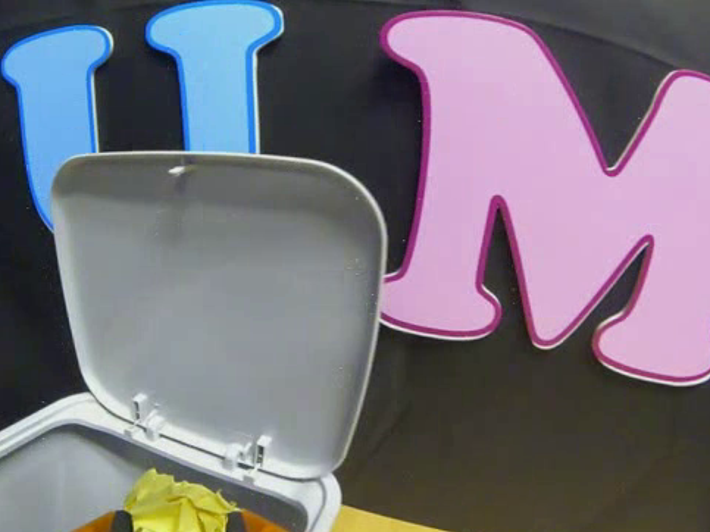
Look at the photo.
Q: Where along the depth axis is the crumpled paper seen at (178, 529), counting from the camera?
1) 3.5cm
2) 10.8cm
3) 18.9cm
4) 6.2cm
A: 2
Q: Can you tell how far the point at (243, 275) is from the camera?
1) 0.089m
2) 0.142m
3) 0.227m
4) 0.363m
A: 3
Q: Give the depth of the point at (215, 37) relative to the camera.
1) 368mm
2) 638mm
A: 1
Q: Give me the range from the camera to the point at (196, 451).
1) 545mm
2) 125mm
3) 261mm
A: 3
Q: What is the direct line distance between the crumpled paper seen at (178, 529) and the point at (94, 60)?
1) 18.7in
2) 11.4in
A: 1
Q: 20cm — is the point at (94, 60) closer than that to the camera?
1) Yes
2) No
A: 2
